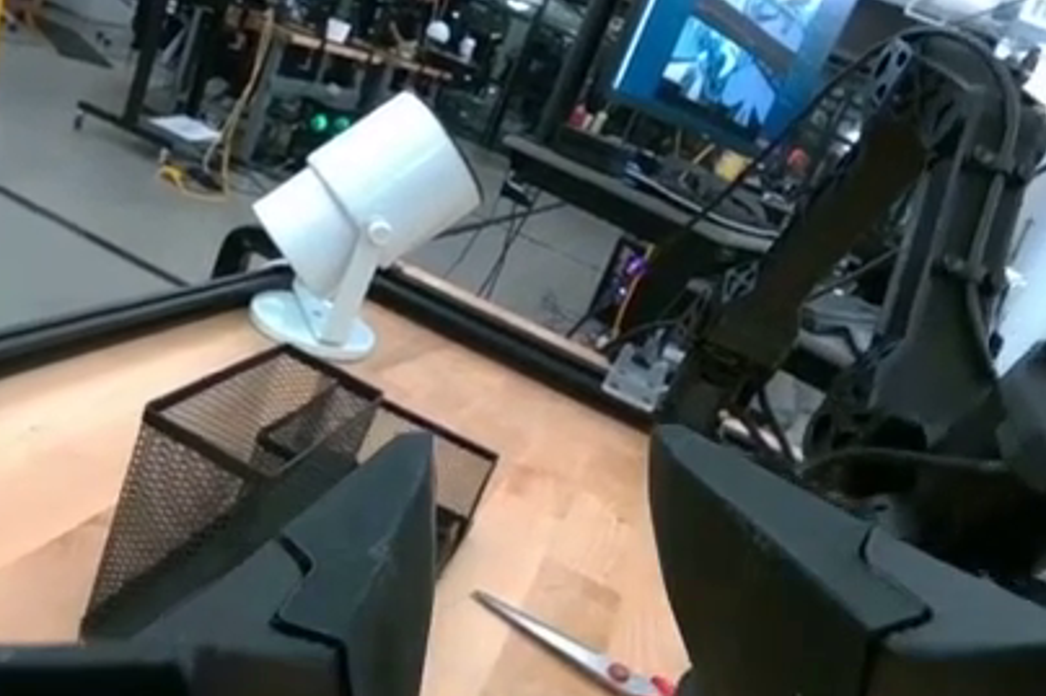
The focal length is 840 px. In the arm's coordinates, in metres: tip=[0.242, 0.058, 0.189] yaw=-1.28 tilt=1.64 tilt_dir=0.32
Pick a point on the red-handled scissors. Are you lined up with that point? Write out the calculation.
Red-handled scissors: pixel (617, 676)
Spot straight below the gripper: below the image
Error right in the image ~ 0.141 m
Error up in the image ~ 0.237 m
Image right, in the arm's axes = (cos(yaw), sin(yaw)) = (cos(-1.28), sin(-1.28)) = (0.287, -0.958)
Image up, in the arm's axes = (-sin(yaw), cos(yaw)) = (0.958, 0.287)
Move = error right * image right + error up * image up = 0.141 * (0.287, -0.958) + 0.237 * (0.958, 0.287) = (0.268, -0.067) m
New position = tip + move = (0.242, 0.058) + (0.268, -0.067) = (0.510, -0.009) m
Distance to move = sqrt(0.268**2 + (-0.067)**2) = 0.276 m
Lined up (within 0.02 m)? 0.276 >= 0.02, so no
